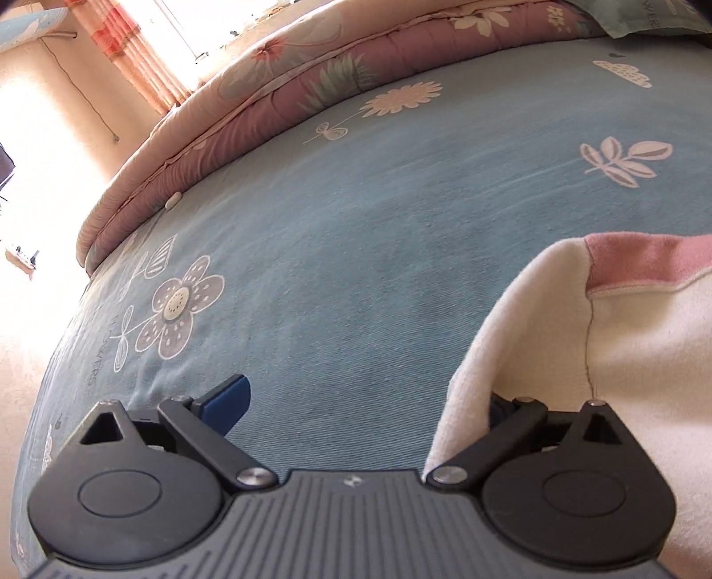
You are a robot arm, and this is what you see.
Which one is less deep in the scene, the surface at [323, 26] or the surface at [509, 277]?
The surface at [509, 277].

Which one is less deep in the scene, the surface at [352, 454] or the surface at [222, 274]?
The surface at [352, 454].

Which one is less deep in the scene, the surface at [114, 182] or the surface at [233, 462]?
The surface at [233, 462].

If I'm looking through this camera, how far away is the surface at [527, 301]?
10.7 centimeters.

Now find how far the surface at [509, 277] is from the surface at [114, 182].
109.4 centimeters.

